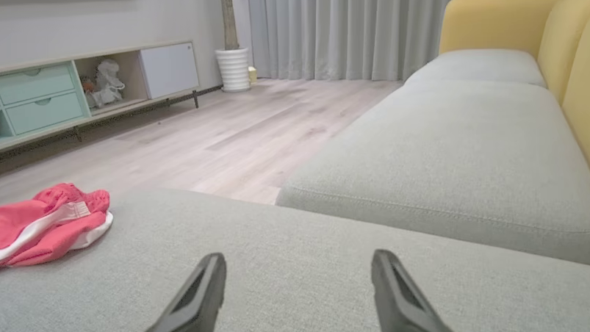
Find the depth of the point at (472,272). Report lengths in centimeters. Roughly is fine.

Approx. 35 centimeters.

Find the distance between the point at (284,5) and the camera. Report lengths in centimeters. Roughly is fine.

Approx. 405 centimeters.

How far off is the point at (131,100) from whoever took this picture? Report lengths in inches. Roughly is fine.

Approx. 105 inches.

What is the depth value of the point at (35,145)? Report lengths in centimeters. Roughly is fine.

Approx. 240 centimeters.

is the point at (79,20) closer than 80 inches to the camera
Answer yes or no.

No.

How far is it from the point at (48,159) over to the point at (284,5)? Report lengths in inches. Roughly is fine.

Approx. 112 inches.

